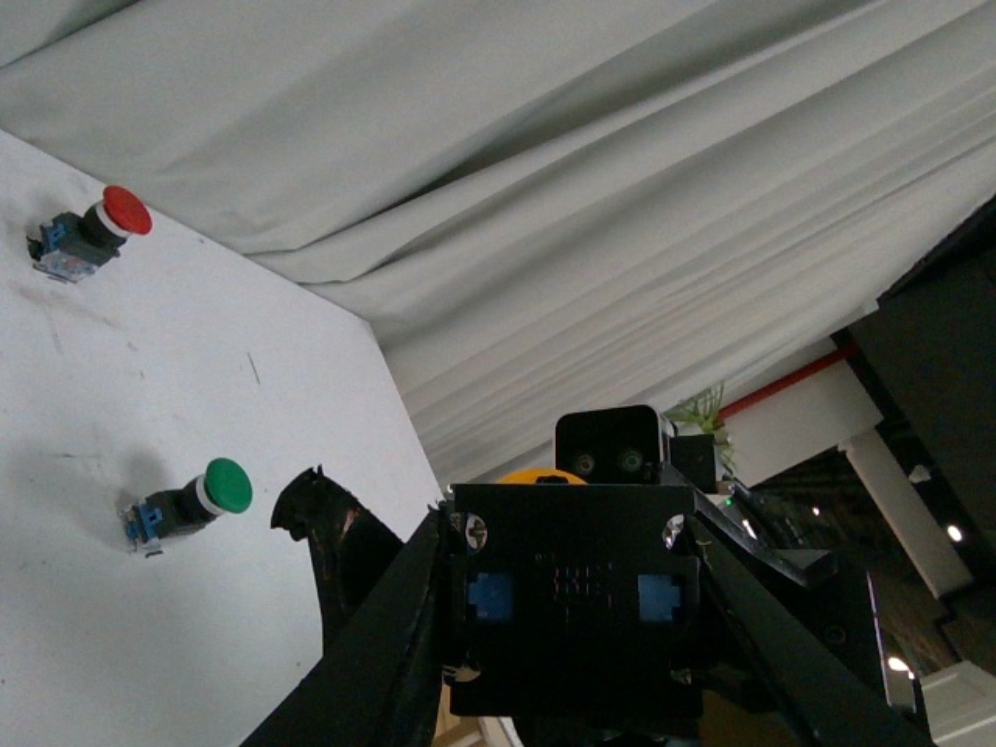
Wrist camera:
> How far does the green-capped button at (226, 481) lie from the point of view of this shot in inches? Digits only.
15.4
> How far does the red-capped button at (122, 206) lie from the point of view of this shot in inches? Digits only.
16.8
> What's the green-capped button at (226, 481)'s width in inches? Digits only.
1.4
> From the green-capped button at (226, 481), how far is the red-capped button at (122, 206) in inches? Digits only.
8.2
